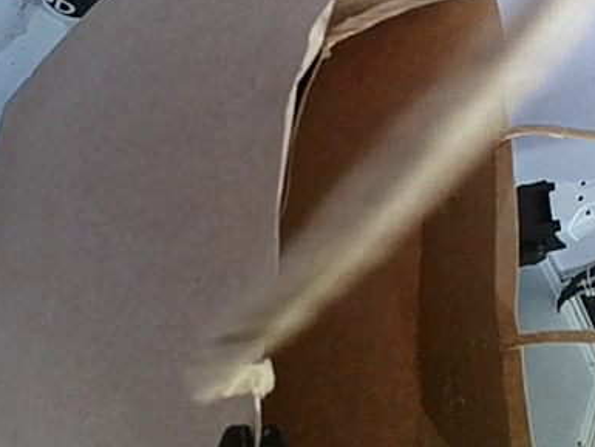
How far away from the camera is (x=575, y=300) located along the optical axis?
0.86m

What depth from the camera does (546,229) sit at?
540 millimetres

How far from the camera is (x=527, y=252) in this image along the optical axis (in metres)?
0.57

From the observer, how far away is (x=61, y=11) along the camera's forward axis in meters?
0.39

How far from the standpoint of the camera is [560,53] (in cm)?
65.2
